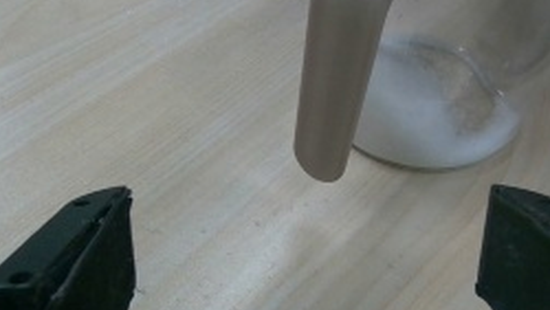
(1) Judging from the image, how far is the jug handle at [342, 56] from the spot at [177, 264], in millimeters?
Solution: about 83 millimetres
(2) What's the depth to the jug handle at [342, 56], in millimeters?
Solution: about 109 millimetres
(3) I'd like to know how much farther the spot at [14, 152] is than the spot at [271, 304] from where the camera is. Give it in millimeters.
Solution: about 35 millimetres
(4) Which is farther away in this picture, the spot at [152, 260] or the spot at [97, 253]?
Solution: the spot at [152, 260]
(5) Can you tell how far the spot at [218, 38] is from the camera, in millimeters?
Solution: about 219 millimetres
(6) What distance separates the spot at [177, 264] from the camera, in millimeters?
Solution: about 149 millimetres
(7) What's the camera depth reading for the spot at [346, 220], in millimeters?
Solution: about 160 millimetres
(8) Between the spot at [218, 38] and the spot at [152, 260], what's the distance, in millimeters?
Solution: about 112 millimetres
